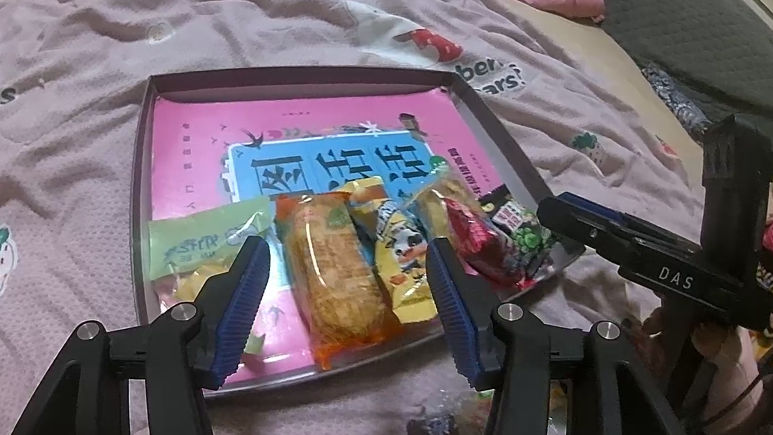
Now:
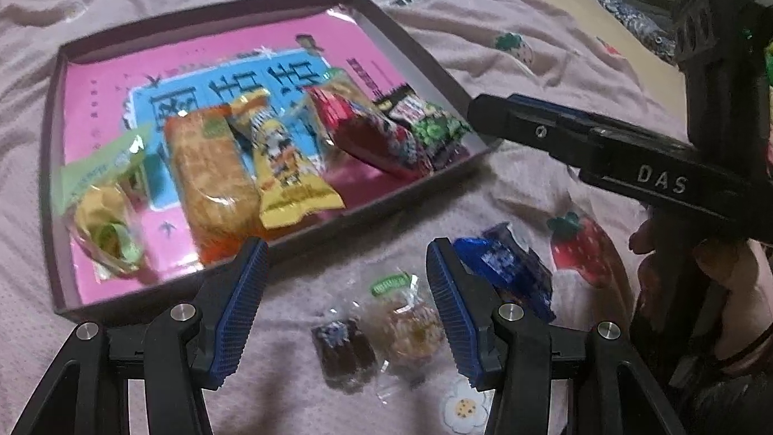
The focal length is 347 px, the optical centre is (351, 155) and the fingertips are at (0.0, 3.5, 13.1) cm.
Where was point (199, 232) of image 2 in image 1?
[323, 329]
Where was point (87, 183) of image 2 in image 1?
[189, 254]
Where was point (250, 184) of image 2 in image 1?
[373, 283]
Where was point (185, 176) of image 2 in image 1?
[310, 270]
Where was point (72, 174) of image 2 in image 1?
[165, 235]
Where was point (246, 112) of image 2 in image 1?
[369, 201]
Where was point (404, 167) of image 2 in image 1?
[505, 275]
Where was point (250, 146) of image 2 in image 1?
[371, 236]
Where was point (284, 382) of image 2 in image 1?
out of view
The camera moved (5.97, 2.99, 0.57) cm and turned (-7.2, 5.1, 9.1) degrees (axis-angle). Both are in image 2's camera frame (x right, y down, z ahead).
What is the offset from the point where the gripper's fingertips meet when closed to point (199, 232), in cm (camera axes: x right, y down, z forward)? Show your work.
Same point in image 1: (323, 329)
Lens distortion: too large to triangulate
Depth by eye ≈ 15.8 cm
Right of the camera ≈ -7.5 cm
Down from the camera ≈ 3.8 cm
Offset = (right, down, depth) - fingertips = (-7.5, 3.8, 15.8) - (0.0, 3.5, 13.1) = (-7.5, 0.3, 2.7) cm
Would the fingertips close on that exact spot? no
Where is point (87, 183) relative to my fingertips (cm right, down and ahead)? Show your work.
Same point in image 1: (189, 254)
Lens distortion: too large to triangulate
Depth by eye ≈ 15.4 cm
Right of the camera ≈ -14.9 cm
Down from the camera ≈ 1.6 cm
Offset = (right, down, depth) - fingertips = (-14.9, 1.6, 15.4) - (0.0, 3.5, 13.1) = (-14.9, -1.9, 2.3) cm
Would the fingertips close on that exact spot? no
